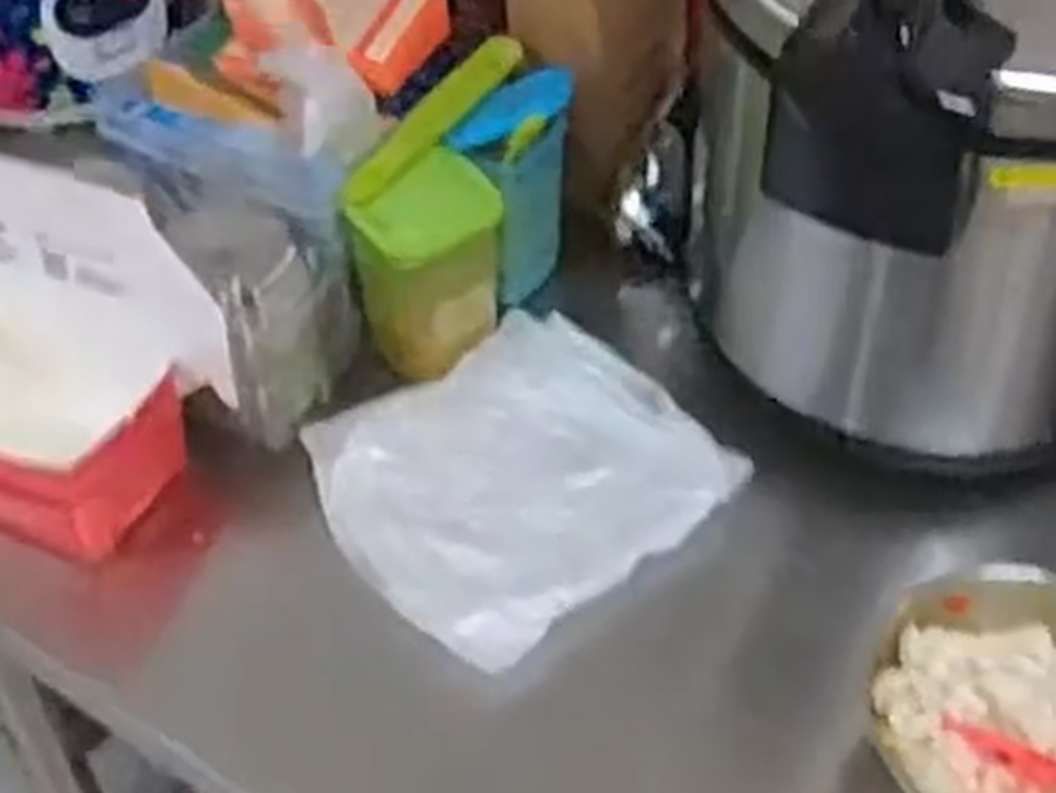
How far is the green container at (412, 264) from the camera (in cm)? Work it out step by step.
Edge pixels: (427, 151), (427, 381)
Actual span ≈ 16.7 cm
Span in pixels = 381 - 151 = 230 px
Focal length ≈ 1500 px
Depth = focal length × actual span / span in pixels = 1500 × 16.7 / 230 = 108.9 cm
